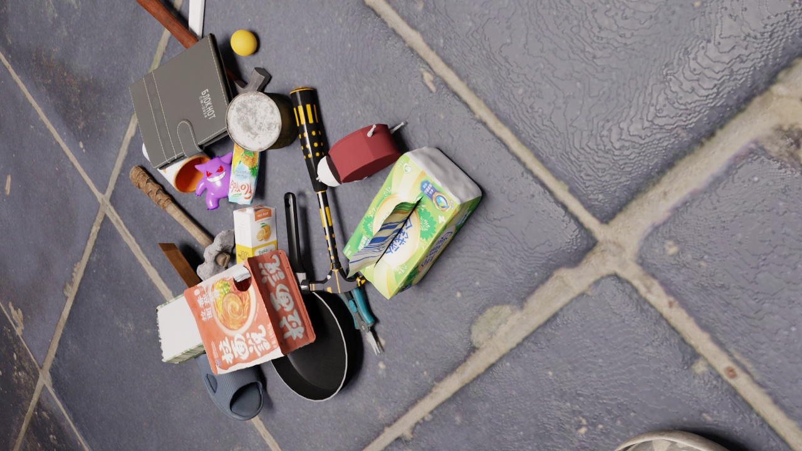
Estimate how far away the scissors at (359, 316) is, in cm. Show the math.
Edge pixels: (350, 291), (381, 353)
True span across the line of sight ≈ 11.2 cm
Span in the image = √((381 - 350)² + (353 - 291)²) = 69 px
Focal length ≈ 570 px
Depth = focal length · true span / span in the image = 570 · 11.2 / 69 = 92.5 cm
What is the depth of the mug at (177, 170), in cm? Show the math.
Edge pixels: (141, 147), (210, 159)
True span across the line of sight ≈ 12.8 cm
Span in the image = √((210 - 141)² + (159 - 147)²) = 70 px
Depth = focal length · true span / span in the image = 570 · 12.8 / 70 = 104.2 cm
